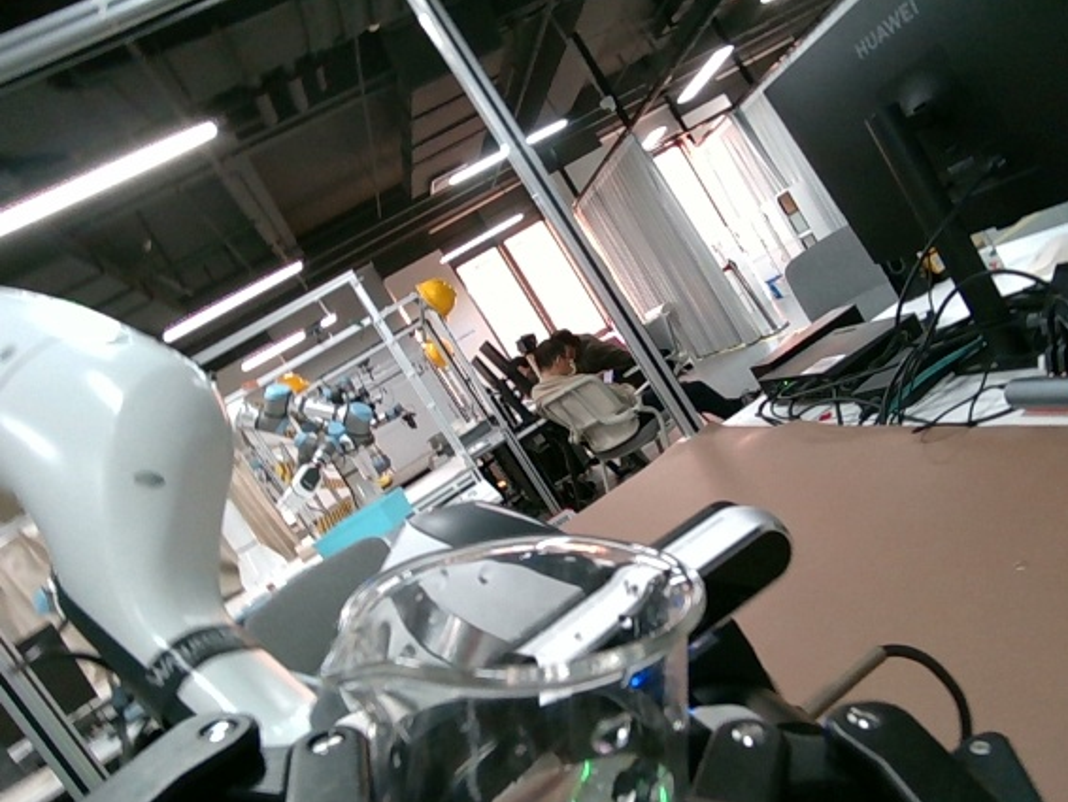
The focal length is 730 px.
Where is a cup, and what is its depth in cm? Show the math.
Pixel: (514, 670)
Edges: (342, 692), (685, 692)
Span in the image = 685 - 342 = 343 px
Actual span: about 5.4 cm
Distance = focal length * actual span / span in the image = 730 * 5.4 / 343 = 11.5 cm
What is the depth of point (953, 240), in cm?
83.5
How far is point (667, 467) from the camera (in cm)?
130.1
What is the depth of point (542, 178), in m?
1.35
